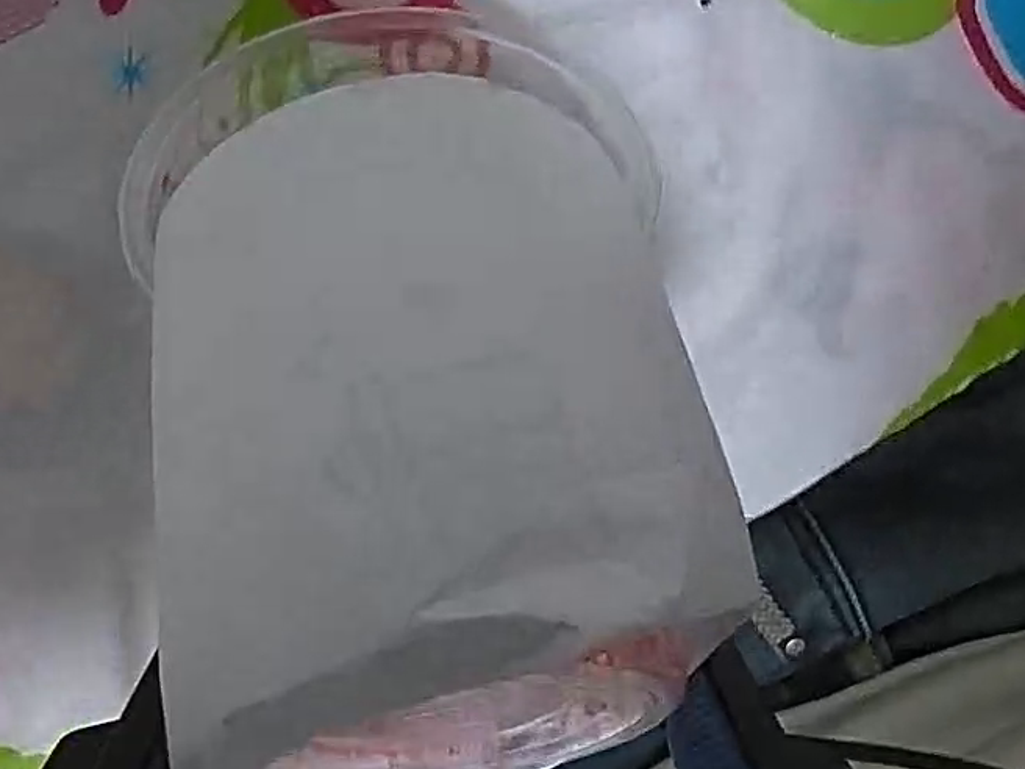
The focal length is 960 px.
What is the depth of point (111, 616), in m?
0.186
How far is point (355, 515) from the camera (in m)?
0.081
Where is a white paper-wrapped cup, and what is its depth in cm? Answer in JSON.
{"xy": [447, 502], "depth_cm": 8.1}
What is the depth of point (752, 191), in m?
0.158
